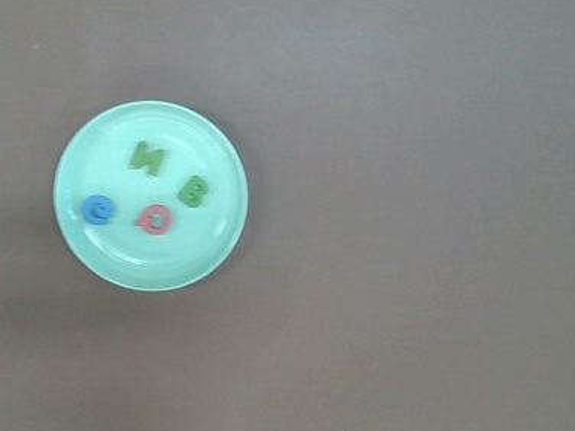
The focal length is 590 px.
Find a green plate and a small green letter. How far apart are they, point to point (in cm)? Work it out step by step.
Green plate: at (152, 188), depth ≈ 63.3 cm
Small green letter: at (141, 158), depth ≈ 62.6 cm
Difference across the image ≈ 3.4 cm
Depth difference = 63.3 − 62.6 = 0.7 cm
Straight-line distance = √(difference across the image² + depth difference²) = √(3.4² + 0.7²) = 3.5 cm
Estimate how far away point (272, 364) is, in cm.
67.3
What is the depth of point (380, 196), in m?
0.635
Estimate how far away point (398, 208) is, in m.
0.638
